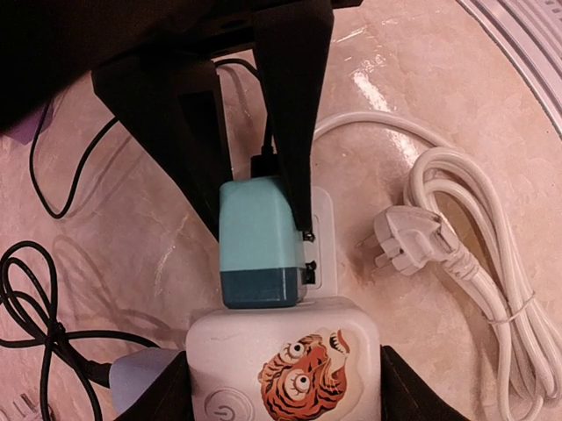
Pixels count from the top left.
1. Which gripper-frame move puts the fingers right at the white tiger cube socket at (299,363)?
0.3 centimeters to the right, 1.8 centimeters up and 1.3 centimeters back
2. Are my fingertips within 7 centimeters of the teal plug at (260,240)?
yes
